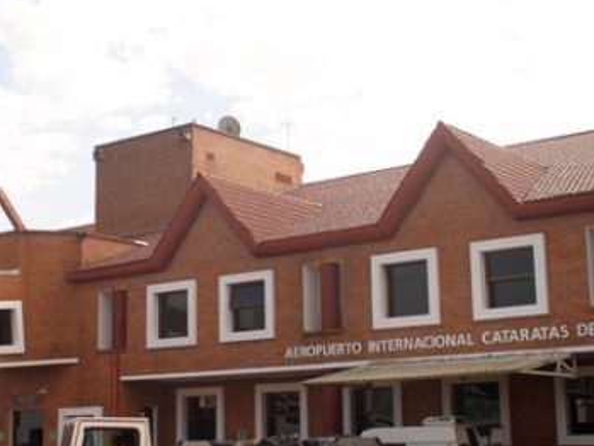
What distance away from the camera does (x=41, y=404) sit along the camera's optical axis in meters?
43.0

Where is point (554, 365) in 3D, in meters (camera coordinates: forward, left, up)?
(31.66, -6.71, -3.74)

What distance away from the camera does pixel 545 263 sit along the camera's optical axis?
31947 mm

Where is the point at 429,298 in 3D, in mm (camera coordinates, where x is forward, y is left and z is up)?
(33982, -3756, -2168)

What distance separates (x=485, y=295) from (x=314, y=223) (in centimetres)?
735

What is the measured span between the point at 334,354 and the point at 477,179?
6719 mm

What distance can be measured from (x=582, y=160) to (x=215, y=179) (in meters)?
12.1

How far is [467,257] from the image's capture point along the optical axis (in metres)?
33.4

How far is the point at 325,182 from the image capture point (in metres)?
45.2

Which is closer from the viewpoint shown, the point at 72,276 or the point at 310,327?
the point at 310,327

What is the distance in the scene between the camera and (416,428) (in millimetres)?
30028

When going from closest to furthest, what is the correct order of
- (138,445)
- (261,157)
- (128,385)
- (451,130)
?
(138,445)
(451,130)
(128,385)
(261,157)

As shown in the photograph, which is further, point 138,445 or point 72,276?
point 72,276

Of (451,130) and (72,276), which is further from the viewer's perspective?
(72,276)

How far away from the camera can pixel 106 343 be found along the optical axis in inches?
1659

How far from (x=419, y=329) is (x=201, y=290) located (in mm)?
8577

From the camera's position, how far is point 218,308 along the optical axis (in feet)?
126

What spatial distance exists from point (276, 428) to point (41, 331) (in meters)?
9.80

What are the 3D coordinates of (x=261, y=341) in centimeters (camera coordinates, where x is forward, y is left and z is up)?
(3710, 114, -376)

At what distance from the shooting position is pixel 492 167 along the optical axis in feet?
111

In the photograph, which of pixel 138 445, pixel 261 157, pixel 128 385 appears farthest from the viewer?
pixel 261 157

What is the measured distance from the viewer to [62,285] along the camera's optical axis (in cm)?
4297

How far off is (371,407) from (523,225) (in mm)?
7621
